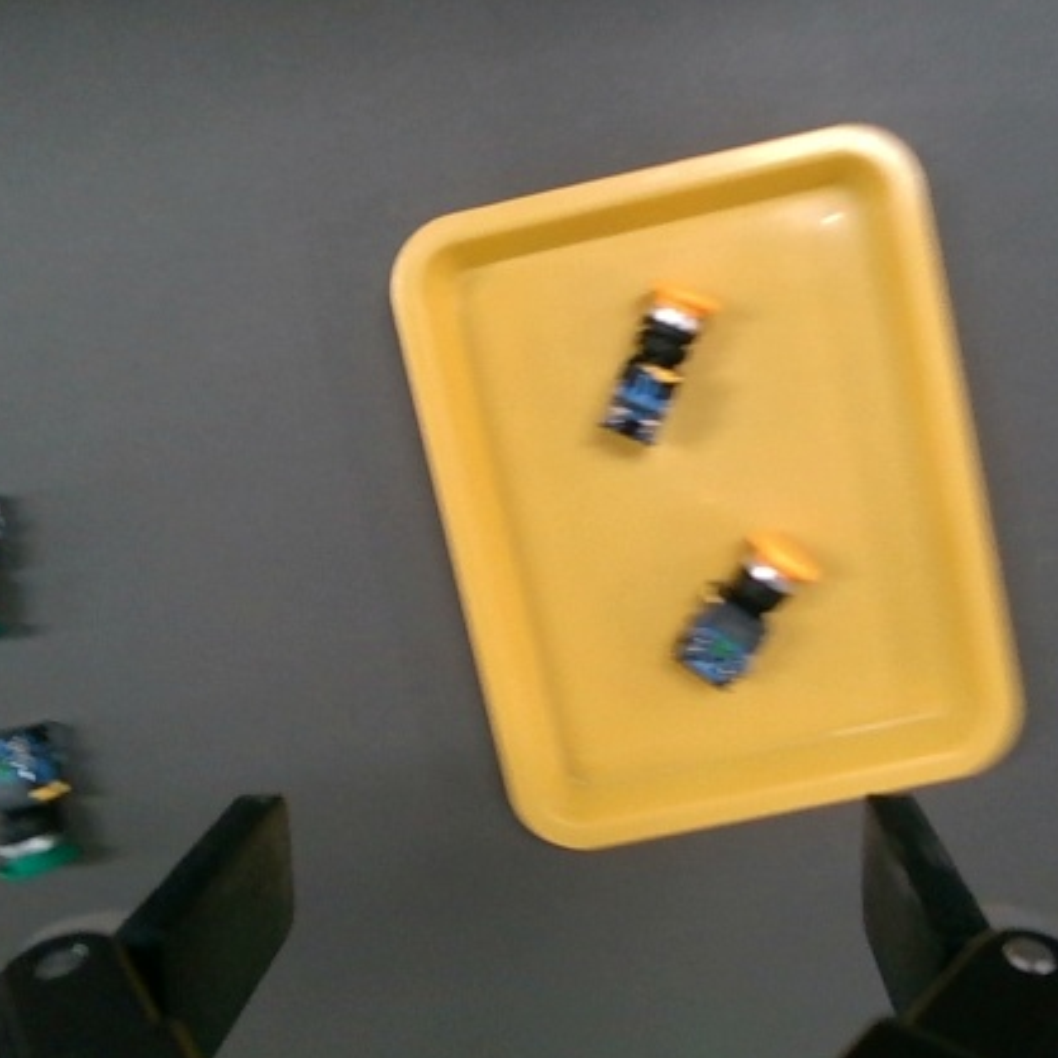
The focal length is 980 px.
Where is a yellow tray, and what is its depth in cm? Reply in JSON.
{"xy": [813, 429], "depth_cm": 51.4}
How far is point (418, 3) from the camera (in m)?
0.50
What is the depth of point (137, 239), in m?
0.52
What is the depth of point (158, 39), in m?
0.51
